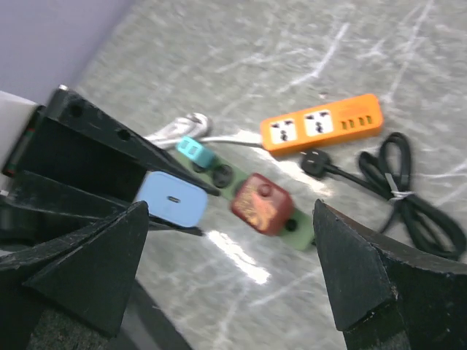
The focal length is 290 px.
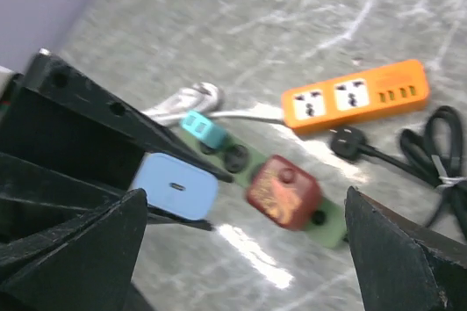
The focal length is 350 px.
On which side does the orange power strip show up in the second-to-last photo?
right
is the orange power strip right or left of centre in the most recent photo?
right
